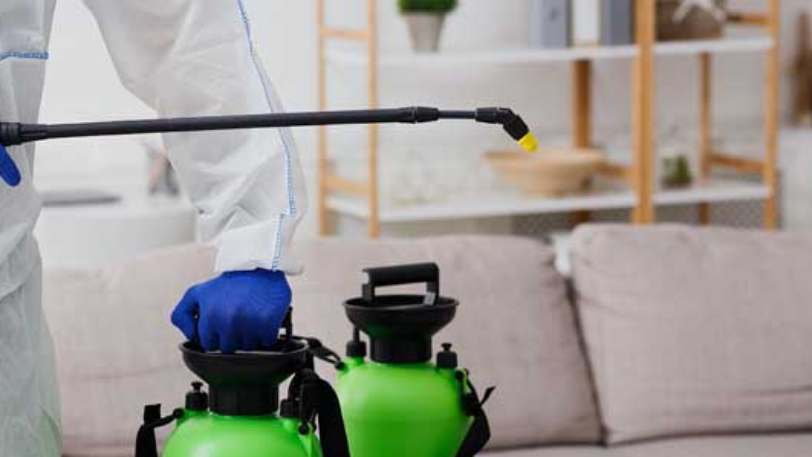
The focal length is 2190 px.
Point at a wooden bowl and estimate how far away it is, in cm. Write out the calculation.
Position in the image: (548, 170)
Edges: (490, 165), (606, 161)
Size in the image = sqrt((606 - 490)**2 + (165 - 161)**2) = 116 px
Actual size ~ 26.1 cm
Distance = focal length * actual size / size in the image = 2190 * 26.1 / 116 = 492.8 cm
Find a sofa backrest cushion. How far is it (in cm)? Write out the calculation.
Position in the image: (485, 333)
Edges: (58, 343), (572, 329)
Size in the image = sqrt((572 - 58)**2 + (343 - 329)**2) = 514 px
Actual size ~ 82.0 cm
Distance = focal length * actual size / size in the image = 2190 * 82.0 / 514 = 349.4 cm
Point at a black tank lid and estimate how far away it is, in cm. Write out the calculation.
Position in the image: (246, 375)
Edges: (204, 381), (305, 364)
Size in the image = sqrt((305 - 204)**2 + (381 - 364)**2) = 102 px
Actual size ~ 10.5 cm
Distance = focal length * actual size / size in the image = 2190 * 10.5 / 102 = 225.4 cm
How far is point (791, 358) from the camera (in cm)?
358.1
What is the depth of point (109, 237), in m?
4.234
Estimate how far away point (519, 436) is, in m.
3.499
